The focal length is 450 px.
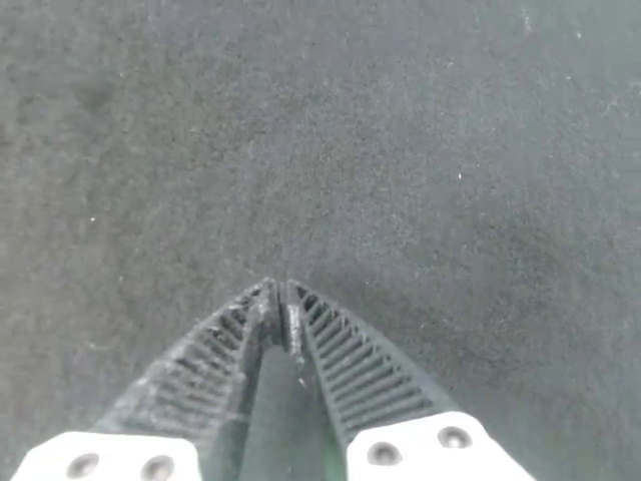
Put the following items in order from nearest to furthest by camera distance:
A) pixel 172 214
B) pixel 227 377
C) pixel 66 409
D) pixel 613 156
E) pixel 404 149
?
pixel 227 377 → pixel 66 409 → pixel 172 214 → pixel 404 149 → pixel 613 156

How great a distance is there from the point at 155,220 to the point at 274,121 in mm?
56

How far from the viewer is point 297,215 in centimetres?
16.1

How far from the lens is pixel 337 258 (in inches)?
6.32

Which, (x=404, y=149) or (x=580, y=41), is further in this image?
(x=580, y=41)

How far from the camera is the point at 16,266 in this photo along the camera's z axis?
0.139 metres

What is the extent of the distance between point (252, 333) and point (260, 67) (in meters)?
0.109

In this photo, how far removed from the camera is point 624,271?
0.184 meters

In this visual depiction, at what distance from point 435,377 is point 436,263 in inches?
1.58

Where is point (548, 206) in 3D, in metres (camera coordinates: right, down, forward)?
(0.094, -0.011, 0.185)

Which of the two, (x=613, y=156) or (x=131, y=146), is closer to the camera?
(x=131, y=146)

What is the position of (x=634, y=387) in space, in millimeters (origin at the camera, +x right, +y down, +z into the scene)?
(121, 58, 172)

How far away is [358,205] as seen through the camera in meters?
0.167

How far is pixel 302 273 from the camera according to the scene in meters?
0.156

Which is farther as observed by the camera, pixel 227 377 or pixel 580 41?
pixel 580 41

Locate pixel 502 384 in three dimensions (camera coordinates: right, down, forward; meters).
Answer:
(0.066, 0.053, 0.161)

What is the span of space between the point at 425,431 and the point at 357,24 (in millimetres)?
162

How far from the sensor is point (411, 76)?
0.187 m

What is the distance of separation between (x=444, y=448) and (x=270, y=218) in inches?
3.91

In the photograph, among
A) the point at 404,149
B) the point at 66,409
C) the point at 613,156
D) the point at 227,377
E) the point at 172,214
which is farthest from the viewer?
the point at 613,156

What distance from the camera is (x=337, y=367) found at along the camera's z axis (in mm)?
98

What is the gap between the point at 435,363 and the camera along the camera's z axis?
0.518 feet

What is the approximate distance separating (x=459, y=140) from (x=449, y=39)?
4.7 cm
